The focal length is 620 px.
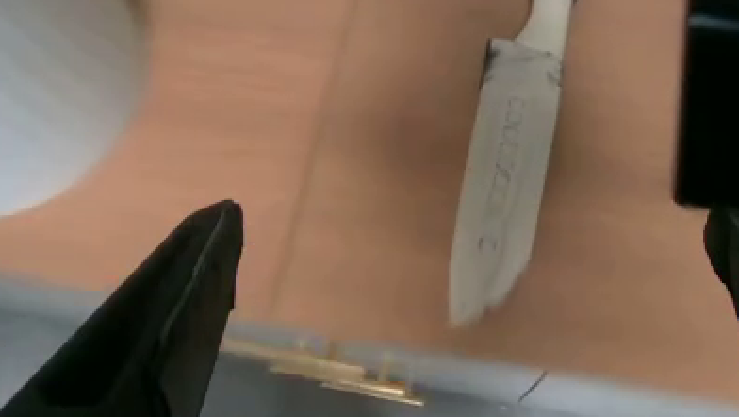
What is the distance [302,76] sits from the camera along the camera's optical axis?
0.40m

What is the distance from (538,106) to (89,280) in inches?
10.76

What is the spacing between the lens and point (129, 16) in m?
0.41

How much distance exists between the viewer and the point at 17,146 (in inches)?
12.95

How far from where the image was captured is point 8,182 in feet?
1.12

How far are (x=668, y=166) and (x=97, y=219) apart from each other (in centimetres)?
33.3

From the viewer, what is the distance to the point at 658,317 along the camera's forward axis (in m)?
0.31

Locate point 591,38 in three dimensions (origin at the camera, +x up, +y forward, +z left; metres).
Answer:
(0.105, 0.374, -0.138)

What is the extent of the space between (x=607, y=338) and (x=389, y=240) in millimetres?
129

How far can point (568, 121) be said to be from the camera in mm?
356

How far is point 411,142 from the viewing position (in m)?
0.37

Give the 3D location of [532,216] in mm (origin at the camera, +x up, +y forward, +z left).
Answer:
(-4, 328, -89)

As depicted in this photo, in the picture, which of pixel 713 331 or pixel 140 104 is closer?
pixel 713 331

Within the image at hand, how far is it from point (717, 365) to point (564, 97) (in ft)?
0.57

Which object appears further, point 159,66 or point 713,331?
point 159,66

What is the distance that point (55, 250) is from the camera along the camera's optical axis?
0.38m

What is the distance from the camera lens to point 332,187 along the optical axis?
364 mm

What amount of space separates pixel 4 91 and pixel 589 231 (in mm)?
298

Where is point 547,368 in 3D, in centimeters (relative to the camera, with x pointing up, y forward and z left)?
(-8.4, 31.0, -9.3)

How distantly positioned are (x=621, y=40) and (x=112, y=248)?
0.33 m
